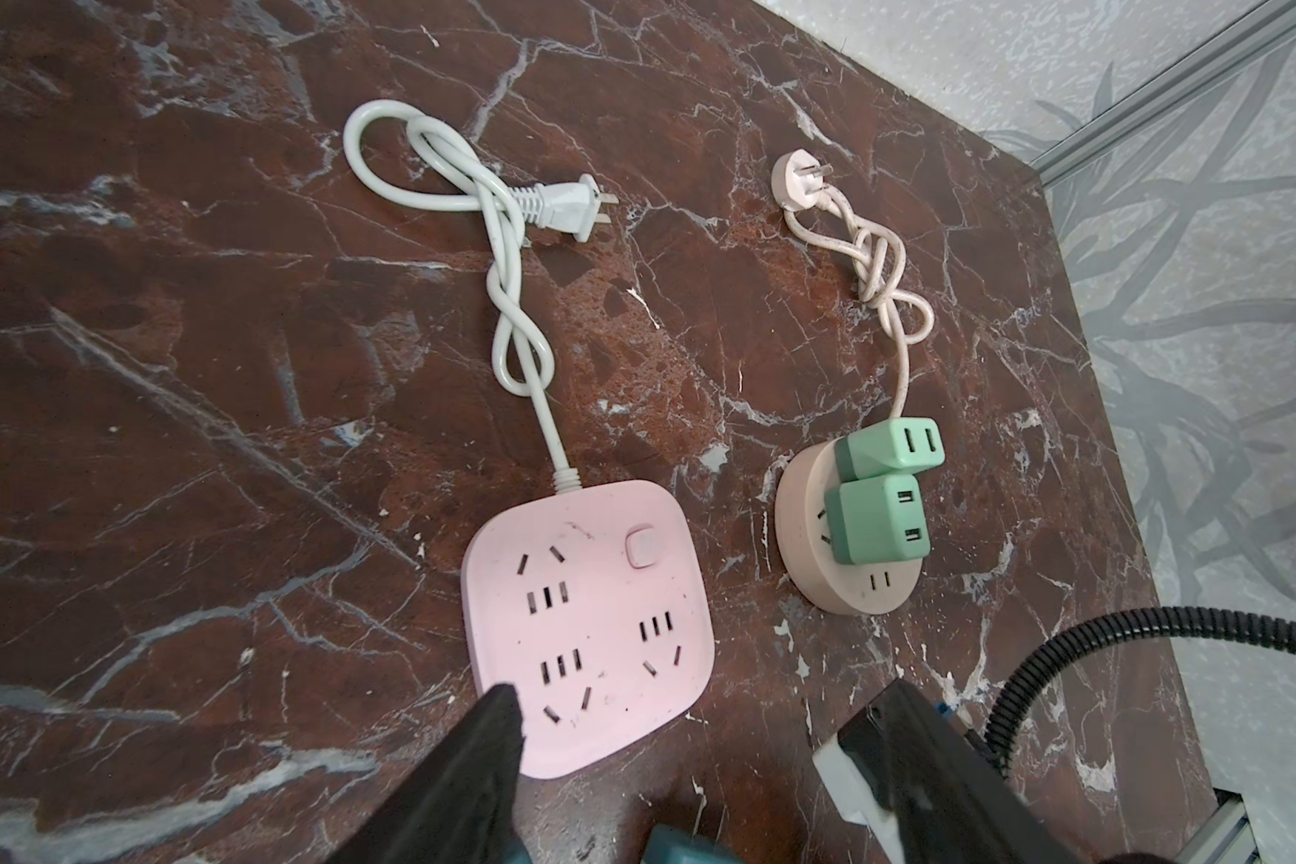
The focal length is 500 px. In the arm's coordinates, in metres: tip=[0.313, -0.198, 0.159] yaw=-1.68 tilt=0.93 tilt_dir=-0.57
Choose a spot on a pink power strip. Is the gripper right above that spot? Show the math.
Pink power strip: at (592, 603)
Going straight down, the gripper lands at: (541, 669)
Gap right in the picture ≈ 0.019 m
Gap up in the picture ≈ 0.022 m
Picture right, in the arm's axes = (cos(yaw), sin(yaw)) = (cos(-1.68), sin(-1.68)) = (-0.109, -0.994)
Picture up, in the arm's axes = (-sin(yaw), cos(yaw)) = (0.994, -0.109)
Move = gap right × picture right + gap up × picture up = 0.019 × (-0.109, -0.994) + 0.022 × (0.994, -0.109) = (0.020, -0.021) m
New position = tip + move = (0.313, -0.198) + (0.020, -0.021) = (0.333, -0.219) m
Length of the move = √(0.020² + (-0.021)²) = 0.029 m
Lined up (within 0.02 m)? 0.029 ≥ 0.02, so no
